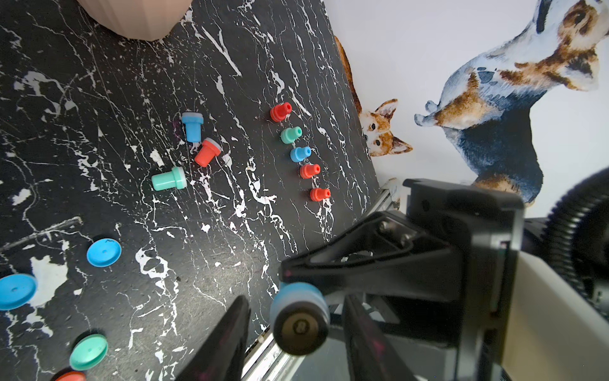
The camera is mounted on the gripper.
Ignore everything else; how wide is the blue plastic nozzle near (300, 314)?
0.025 metres, roughly.
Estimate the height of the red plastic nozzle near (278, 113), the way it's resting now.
I'd say 0.037 metres.
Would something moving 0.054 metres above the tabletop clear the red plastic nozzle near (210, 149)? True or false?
true
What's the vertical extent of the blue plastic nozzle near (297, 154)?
I'd say 0.036 metres.
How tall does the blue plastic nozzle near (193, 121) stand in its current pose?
It stands 0.026 metres high.
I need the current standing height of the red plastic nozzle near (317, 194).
I'd say 0.034 metres.
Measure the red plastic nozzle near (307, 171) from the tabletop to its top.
It's 0.035 metres tall.
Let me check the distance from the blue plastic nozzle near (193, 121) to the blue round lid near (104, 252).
Somewhere around 0.167 metres.
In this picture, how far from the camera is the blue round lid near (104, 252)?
Depth: 0.223 metres.
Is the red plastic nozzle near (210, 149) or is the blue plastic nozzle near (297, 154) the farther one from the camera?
My answer is the blue plastic nozzle.
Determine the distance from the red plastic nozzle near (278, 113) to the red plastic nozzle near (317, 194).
I get 0.165 metres.
